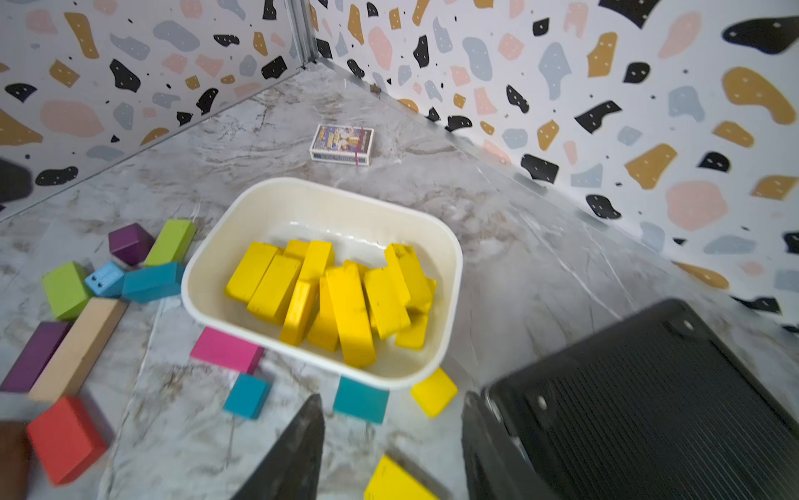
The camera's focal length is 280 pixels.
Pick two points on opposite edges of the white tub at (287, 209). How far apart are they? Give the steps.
True size ≈ 16.5 cm
Edge pixels: (298, 359), (357, 194)
Apparent size = √((357 - 298)² + (359 - 194)²) = 175 px
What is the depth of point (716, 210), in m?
0.317
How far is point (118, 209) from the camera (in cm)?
36.4
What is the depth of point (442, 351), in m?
0.224
